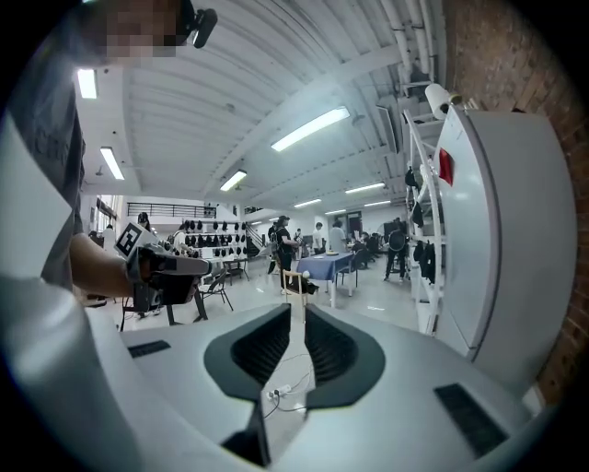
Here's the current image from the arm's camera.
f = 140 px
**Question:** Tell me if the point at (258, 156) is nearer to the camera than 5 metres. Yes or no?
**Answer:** Yes

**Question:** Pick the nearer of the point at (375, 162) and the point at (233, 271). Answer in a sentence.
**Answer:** Between the point at (375, 162) and the point at (233, 271), the lens is nearest to the point at (375, 162).

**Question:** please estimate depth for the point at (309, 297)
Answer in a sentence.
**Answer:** The estimated depth of the point at (309, 297) from the camera is 2.44 metres.

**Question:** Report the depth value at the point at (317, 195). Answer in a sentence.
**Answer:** From where the picture was taken, the point at (317, 195) is about 4.50 metres away.

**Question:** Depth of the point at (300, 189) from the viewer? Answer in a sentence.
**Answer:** The photo places the point at (300, 189) at a depth of 4.41 metres.

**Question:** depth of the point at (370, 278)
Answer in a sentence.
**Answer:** In this image, the depth of the point at (370, 278) is roughly 3.12 metres.

